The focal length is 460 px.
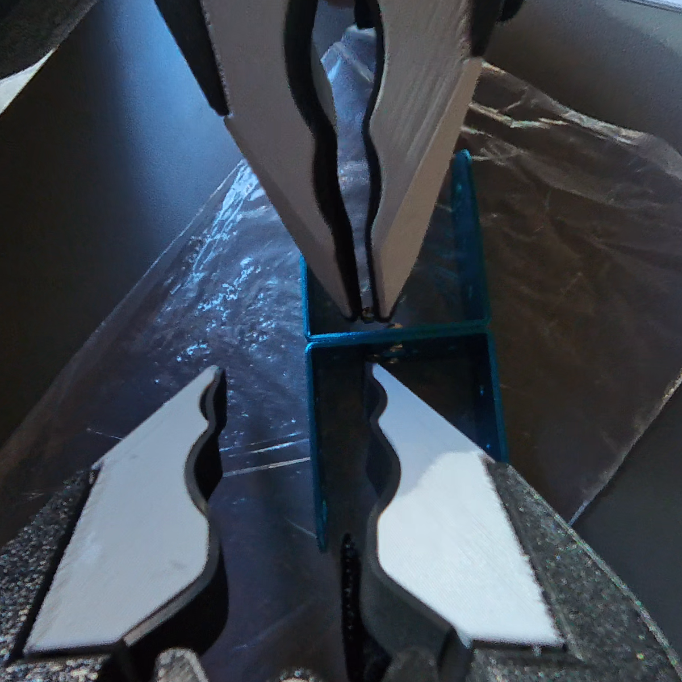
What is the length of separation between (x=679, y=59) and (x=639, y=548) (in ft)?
0.576

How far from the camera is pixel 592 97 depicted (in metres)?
0.196

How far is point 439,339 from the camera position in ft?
0.471

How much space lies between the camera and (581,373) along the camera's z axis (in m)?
0.162

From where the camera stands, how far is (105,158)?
0.204 metres

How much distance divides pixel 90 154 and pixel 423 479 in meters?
0.202

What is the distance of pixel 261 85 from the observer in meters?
0.123

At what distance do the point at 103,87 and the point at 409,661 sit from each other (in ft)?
0.821

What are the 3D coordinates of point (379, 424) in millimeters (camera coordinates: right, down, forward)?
(8, 20, 104)

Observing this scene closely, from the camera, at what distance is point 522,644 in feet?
0.190

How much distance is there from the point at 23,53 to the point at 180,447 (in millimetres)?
1602

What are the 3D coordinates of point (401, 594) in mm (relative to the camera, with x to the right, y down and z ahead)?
(9, 38, 64)

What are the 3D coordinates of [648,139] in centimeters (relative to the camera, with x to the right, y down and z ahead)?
(10.8, -6.8, 18.8)

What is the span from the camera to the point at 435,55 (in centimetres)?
11.3

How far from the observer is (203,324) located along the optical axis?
0.176 meters

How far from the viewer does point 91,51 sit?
223 mm
